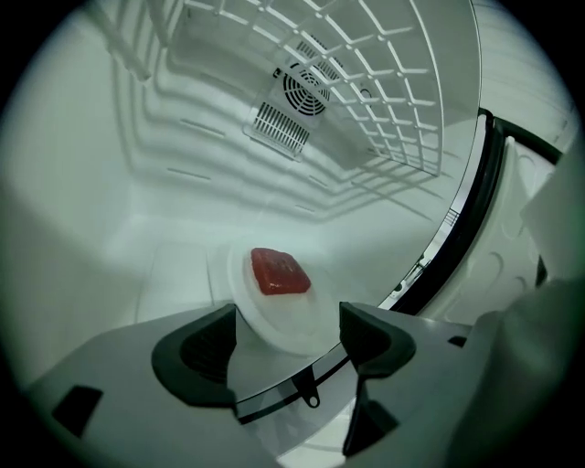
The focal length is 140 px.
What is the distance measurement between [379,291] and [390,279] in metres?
0.03

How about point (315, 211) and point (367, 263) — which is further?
point (315, 211)

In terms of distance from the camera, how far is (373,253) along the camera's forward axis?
232mm

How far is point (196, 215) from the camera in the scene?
0.549 feet

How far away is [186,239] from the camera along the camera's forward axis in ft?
0.52

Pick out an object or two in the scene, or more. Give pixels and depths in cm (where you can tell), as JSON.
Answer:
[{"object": "round fan vent", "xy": [302, 92]}, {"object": "white plate", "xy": [284, 315], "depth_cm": 14.3}, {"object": "white wire shelf", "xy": [366, 82]}]

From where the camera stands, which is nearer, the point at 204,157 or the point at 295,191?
the point at 204,157

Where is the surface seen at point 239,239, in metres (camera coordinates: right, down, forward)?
(-0.082, 0.011, 0.212)

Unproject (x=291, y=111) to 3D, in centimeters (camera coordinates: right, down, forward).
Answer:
(-0.1, -17.1, 15.8)

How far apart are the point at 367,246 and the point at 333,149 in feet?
0.64

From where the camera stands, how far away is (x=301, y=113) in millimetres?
164

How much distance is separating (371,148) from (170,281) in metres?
0.37

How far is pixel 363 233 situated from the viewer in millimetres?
251

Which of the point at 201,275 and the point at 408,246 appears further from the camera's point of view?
the point at 408,246

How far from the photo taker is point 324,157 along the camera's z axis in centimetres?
23.5

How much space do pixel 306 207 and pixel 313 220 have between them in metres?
0.04

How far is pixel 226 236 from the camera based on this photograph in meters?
0.20

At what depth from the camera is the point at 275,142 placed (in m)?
0.18
